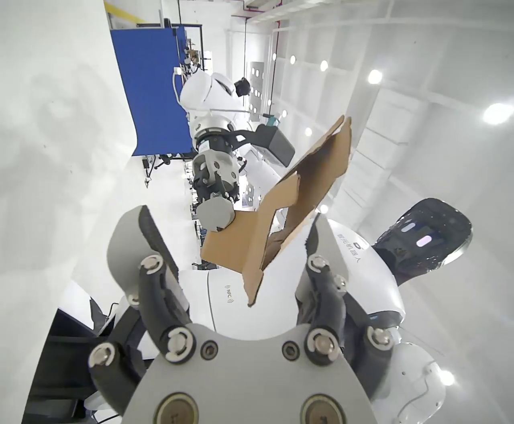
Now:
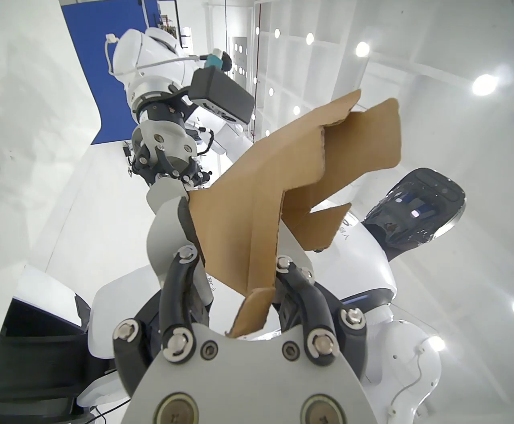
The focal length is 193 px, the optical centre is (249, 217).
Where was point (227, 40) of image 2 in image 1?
[245, 64]
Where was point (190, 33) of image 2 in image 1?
[211, 56]
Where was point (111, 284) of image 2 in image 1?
hidden
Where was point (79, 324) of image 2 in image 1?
[92, 327]
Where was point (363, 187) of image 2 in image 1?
[372, 209]
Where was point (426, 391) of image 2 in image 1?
[431, 412]
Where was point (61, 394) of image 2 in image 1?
[70, 395]
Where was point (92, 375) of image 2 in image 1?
hidden
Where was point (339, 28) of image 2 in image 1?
[353, 56]
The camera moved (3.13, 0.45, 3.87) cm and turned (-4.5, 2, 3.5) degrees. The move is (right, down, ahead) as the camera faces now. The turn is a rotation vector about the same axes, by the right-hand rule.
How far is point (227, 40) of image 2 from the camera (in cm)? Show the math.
Match in image 1: (245, 64)
Lens distortion: too large to triangulate
Estimated depth ~ 556.5 cm
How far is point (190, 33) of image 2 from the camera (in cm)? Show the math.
Match in image 1: (211, 56)
Lens distortion: too large to triangulate
Estimated depth ~ 496.9 cm
